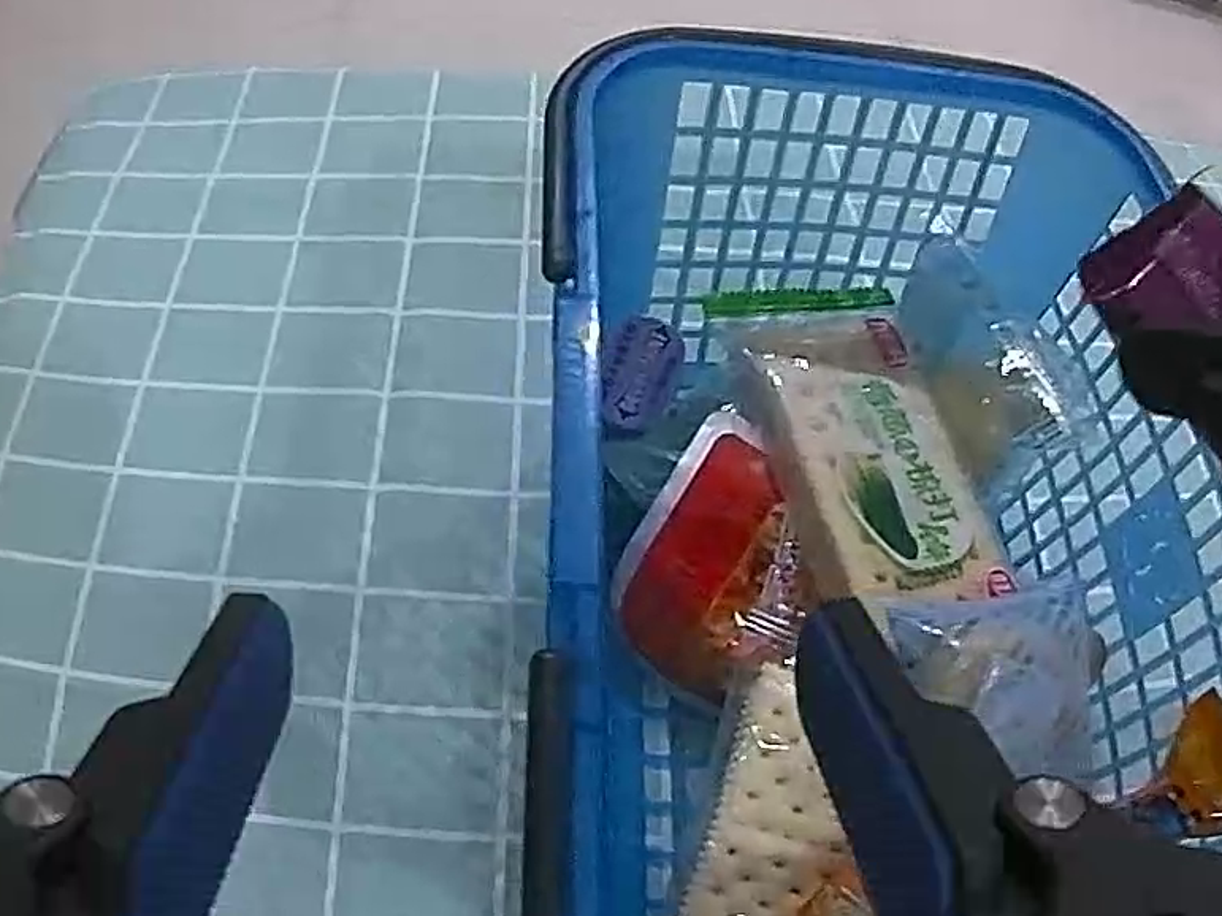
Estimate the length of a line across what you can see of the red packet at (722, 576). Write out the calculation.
Real size ≈ 6.1 cm
Edges: (662, 674), (777, 488)
Apparent size = sqrt((777 - 662)^2 + (674 - 488)^2) = 219 px
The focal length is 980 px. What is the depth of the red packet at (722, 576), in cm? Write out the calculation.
Distance from the camera = focal length * real size / apparent size = 980 * 6.1 / 219 = 27.3 cm
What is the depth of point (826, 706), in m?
0.104
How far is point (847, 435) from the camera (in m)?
0.260
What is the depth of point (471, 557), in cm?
29.7
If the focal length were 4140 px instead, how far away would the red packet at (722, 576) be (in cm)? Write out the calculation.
Distance from the camera = focal length * real size / apparent size = 4140 * 6.1 / 219 = 115.3 cm
